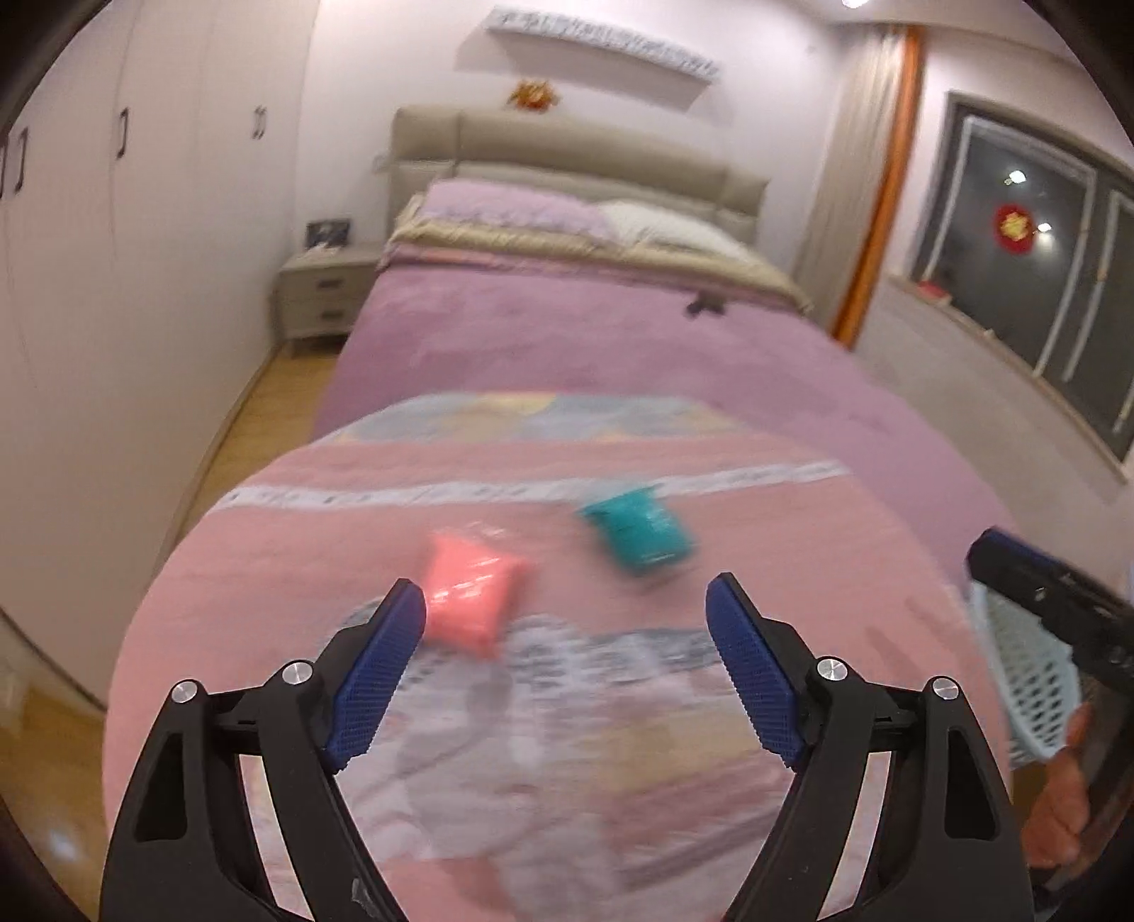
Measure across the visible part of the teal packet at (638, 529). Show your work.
Actual span: about 4.9 cm
Edges: (613, 495), (664, 566)
Span in pixels = sqrt((664 - 613)^2 + (566 - 495)^2) = 87 px
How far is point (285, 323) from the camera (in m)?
1.538
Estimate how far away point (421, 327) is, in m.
0.871
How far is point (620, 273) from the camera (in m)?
1.381
